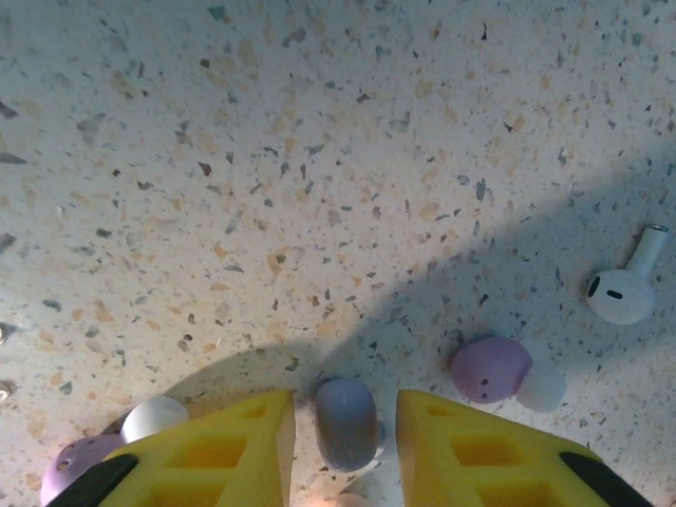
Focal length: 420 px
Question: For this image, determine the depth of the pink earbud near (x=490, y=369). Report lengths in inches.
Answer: I'd say 4.0 in.

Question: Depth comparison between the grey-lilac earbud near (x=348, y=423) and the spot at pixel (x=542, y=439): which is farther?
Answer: The grey-lilac earbud near (x=348, y=423), it's more distant.

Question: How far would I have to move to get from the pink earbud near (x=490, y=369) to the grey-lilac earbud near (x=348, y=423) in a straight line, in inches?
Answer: They're about 1.5 in apart.

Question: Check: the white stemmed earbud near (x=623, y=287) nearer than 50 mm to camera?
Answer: nope

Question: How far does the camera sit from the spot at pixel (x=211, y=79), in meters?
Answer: Maybe 0.073 m.

